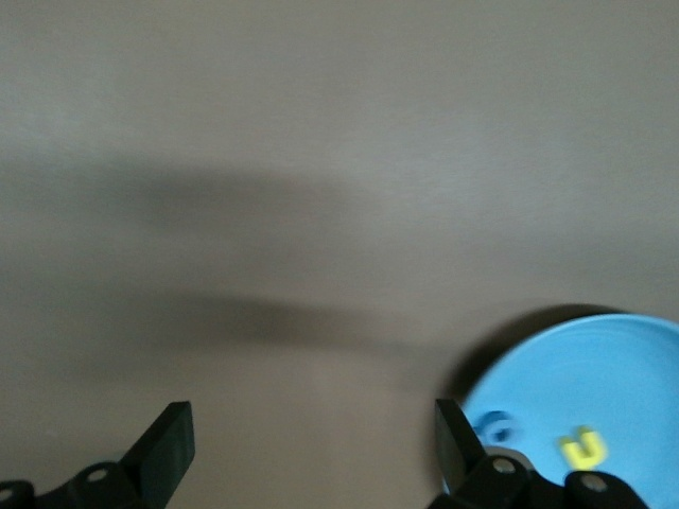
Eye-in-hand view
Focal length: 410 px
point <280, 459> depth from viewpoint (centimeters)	27.8
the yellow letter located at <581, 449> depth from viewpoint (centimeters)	28.0
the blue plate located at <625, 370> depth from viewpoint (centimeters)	27.4
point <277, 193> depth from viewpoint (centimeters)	24.9
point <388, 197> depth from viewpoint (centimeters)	25.2
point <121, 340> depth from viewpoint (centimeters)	26.0
